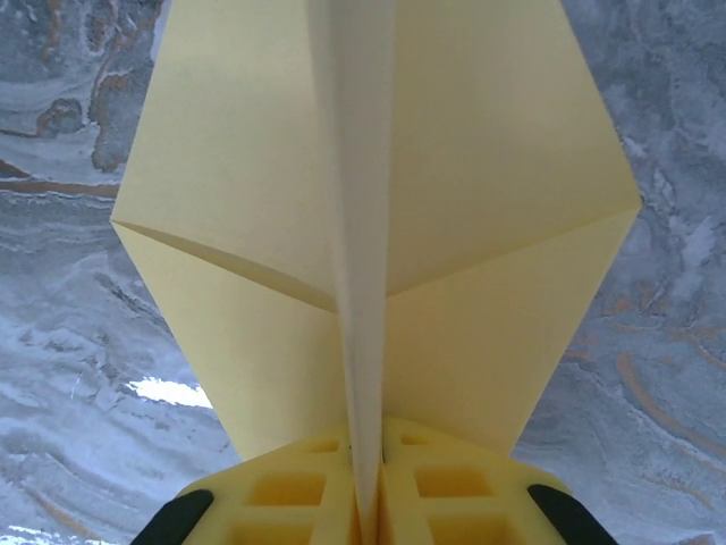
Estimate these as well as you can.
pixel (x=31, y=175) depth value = 0.09 meters
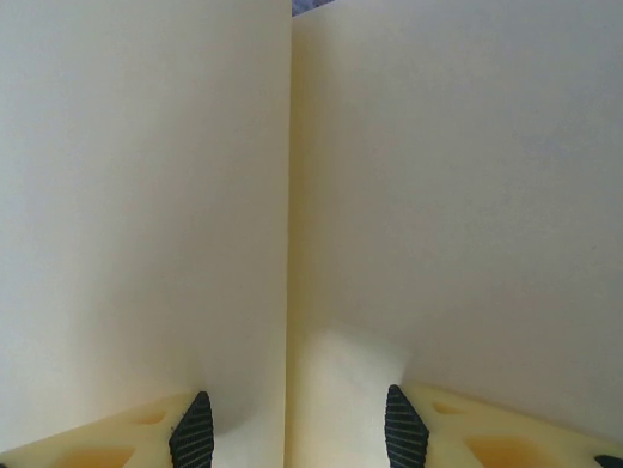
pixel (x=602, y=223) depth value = 0.06 meters
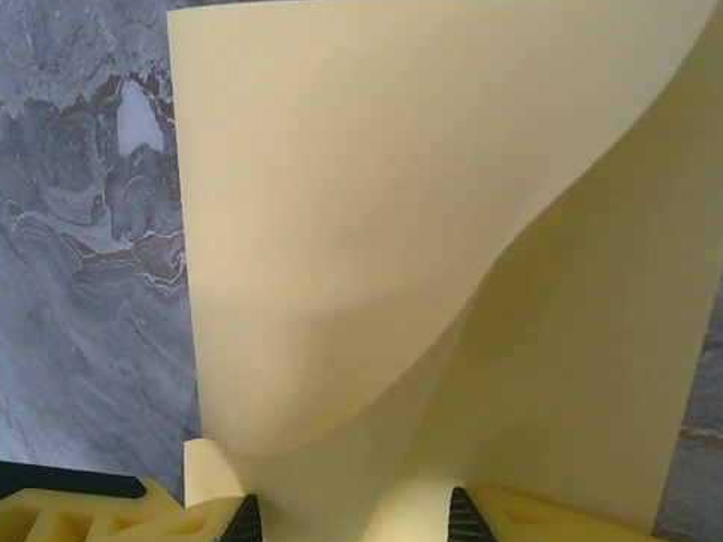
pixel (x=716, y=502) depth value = 0.07 meters
